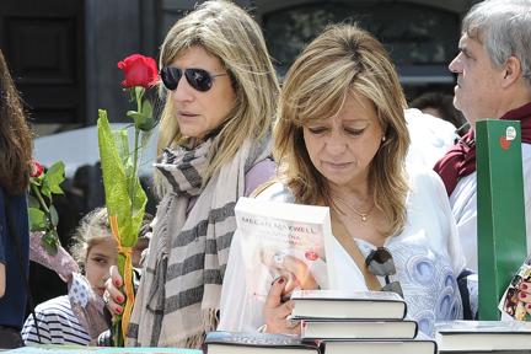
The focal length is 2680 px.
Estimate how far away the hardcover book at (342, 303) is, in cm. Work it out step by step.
Edge pixels: (293, 304), (406, 304)
True size ≈ 20.4 cm
Apparent size = 406 − 293 = 113 px
Depth = focal length × true size / apparent size = 2680 × 20.4 / 113 = 483.8 cm
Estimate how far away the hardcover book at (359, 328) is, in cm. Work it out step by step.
Edge pixels: (301, 329), (418, 329)
True size ≈ 21.0 cm
Apparent size = 418 − 301 = 117 px
Depth = focal length × true size / apparent size = 2680 × 21.0 / 117 = 481.0 cm
